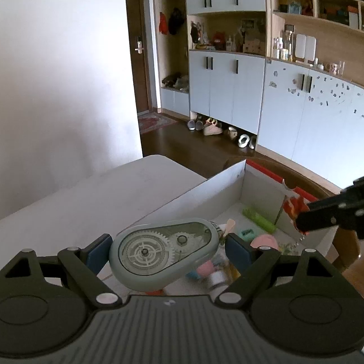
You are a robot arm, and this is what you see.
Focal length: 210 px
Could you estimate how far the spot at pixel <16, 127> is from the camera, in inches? Roughly 29.9 inches from the viewpoint.
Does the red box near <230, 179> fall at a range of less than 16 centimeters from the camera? No.
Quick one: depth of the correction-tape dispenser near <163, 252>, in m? About 0.118 meters from the camera.
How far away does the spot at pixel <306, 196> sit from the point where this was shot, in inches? It's 11.3 inches away.
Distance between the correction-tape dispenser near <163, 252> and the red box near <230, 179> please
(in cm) Roughly 26.7 centimeters.
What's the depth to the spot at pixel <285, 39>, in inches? Around 56.2 inches.
